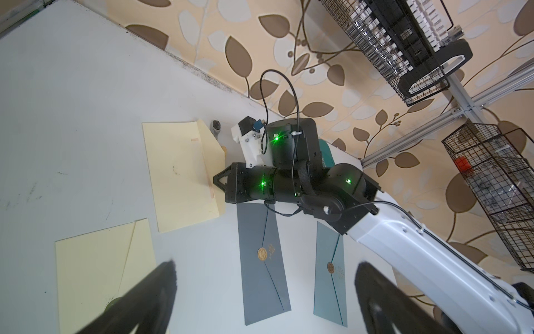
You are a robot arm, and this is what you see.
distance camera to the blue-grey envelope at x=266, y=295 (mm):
385
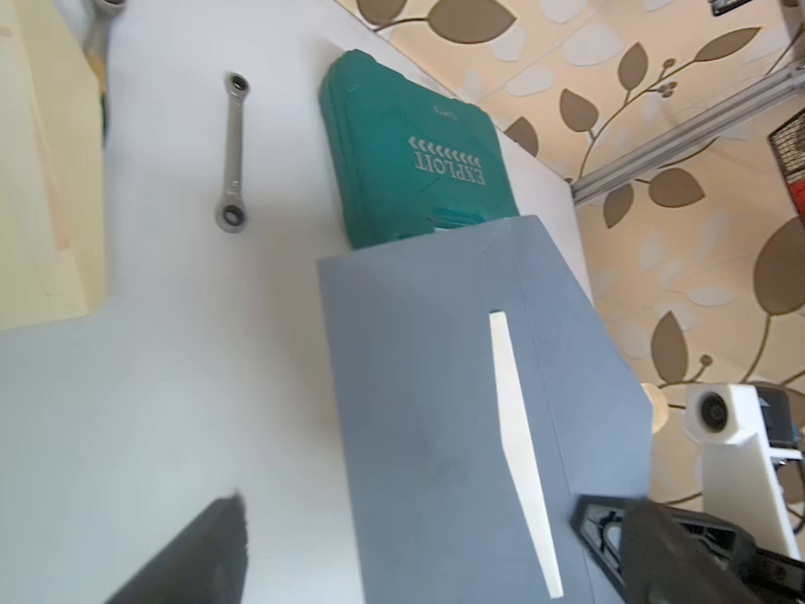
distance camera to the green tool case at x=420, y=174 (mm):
446
